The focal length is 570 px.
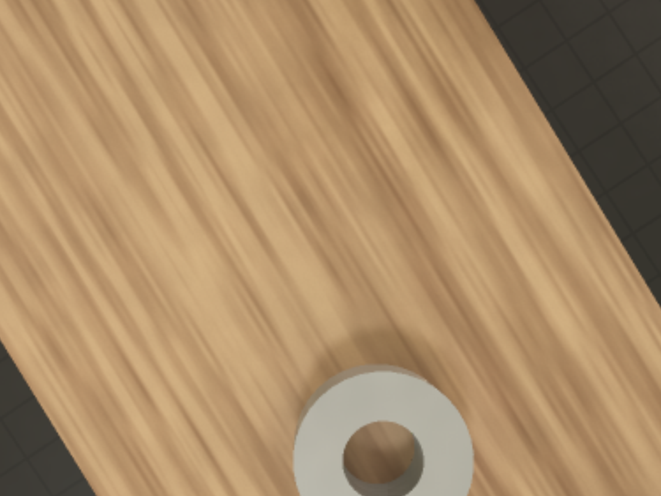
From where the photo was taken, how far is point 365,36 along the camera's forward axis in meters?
0.248

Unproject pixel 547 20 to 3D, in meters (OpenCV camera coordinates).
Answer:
(0.089, -0.094, 0.254)

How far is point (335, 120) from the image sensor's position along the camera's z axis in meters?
0.246

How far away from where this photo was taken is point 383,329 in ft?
0.799

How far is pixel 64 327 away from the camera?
0.236m

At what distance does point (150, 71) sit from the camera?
0.798ft

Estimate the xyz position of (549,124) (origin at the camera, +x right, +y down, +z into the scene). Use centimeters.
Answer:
(9.0, -5.1, 25.1)

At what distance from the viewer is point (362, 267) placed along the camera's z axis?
0.244 metres

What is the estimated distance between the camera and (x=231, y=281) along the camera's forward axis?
24.1 cm

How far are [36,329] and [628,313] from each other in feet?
0.823

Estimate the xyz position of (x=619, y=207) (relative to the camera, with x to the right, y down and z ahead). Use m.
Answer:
(0.120, -0.016, 0.252)

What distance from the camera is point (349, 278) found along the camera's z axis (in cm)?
24.4

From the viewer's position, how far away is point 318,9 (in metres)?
0.248
